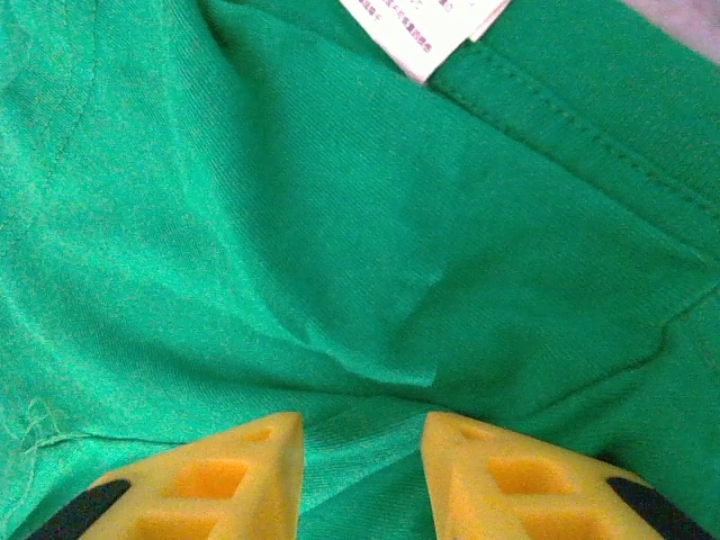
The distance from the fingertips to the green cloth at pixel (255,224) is 2.1 inches.
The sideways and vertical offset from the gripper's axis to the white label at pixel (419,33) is 0.4 inches to the right and 3.0 inches up.
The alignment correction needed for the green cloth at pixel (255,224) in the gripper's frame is 1.0 inches to the left and 1.5 inches up.
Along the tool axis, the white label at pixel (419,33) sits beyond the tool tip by 1.0 inches.
